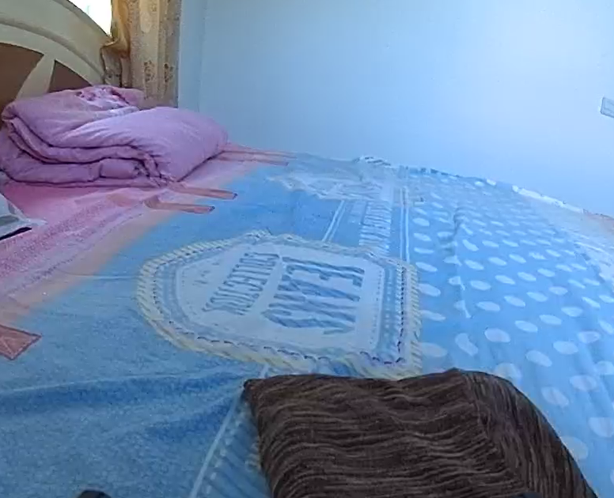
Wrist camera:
<question>So is pixel column 353, row 35 further from the camera than 99 cm, would you say?</question>
<answer>yes</answer>
<question>what depth is pixel column 205, row 27 at
Give it in cm. No need to be exact. Use a full sentence.</question>
<answer>The camera is separated from pixel column 205, row 27 by 231 cm.</answer>
<question>Is pixel column 41, row 428 or is pixel column 243, row 48 the farther one from the camera? Use a full sentence.</question>
<answer>Between pixel column 41, row 428 and pixel column 243, row 48, the more distant from the lens is pixel column 243, row 48.</answer>
<question>checking depth order, pixel column 39, row 398 or pixel column 399, row 33 nearer the camera? Use a full sentence.</question>
<answer>Of pixel column 39, row 398 and pixel column 399, row 33, the lower depth value goes to pixel column 39, row 398.</answer>
